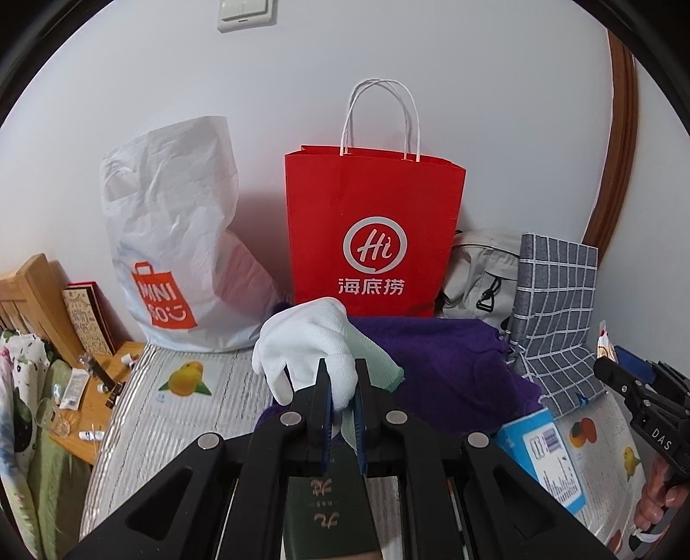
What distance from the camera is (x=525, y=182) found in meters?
0.388

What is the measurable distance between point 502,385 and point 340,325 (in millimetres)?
327

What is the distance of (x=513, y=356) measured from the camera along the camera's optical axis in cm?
35.9

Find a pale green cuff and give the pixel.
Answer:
(372, 357)

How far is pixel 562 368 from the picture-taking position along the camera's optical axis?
34.8cm

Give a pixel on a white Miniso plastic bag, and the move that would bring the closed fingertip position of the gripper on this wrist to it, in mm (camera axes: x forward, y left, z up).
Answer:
(173, 241), offset (108, 179, 97)

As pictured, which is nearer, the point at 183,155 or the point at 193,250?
the point at 183,155

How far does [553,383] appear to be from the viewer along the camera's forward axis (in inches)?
12.56

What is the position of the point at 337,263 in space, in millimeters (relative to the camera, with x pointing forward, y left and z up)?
(360, 4, 49)

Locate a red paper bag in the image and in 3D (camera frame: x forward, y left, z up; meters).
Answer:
(371, 228), at (0.328, -0.039, 0.090)

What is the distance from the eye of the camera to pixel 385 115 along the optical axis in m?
0.325

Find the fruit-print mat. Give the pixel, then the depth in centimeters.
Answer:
[190,405], 29.8 centimeters

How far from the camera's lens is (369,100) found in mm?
308

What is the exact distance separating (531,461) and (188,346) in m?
0.482

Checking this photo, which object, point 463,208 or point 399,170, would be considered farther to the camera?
point 463,208

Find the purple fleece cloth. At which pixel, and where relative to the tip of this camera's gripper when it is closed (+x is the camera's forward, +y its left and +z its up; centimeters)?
(449, 366), offset (24.1, -16.5, -6.8)

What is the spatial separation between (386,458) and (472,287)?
0.409m

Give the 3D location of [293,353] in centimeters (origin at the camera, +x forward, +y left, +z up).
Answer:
(12.7, 2.3, -2.6)

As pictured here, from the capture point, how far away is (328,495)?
182mm

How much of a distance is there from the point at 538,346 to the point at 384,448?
1.497 feet

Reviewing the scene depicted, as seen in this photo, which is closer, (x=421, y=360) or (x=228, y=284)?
(x=228, y=284)

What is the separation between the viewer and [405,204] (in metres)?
0.310
